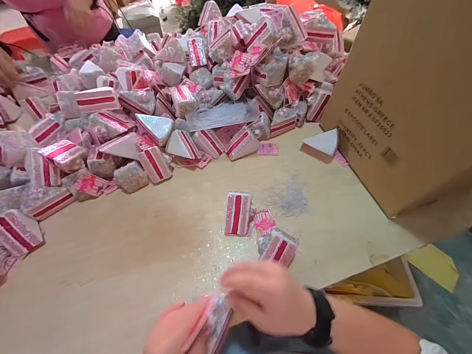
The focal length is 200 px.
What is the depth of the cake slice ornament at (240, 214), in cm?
42.5
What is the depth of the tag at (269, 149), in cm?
56.8
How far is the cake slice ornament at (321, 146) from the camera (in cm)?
53.6
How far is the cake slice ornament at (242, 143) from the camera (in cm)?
53.8
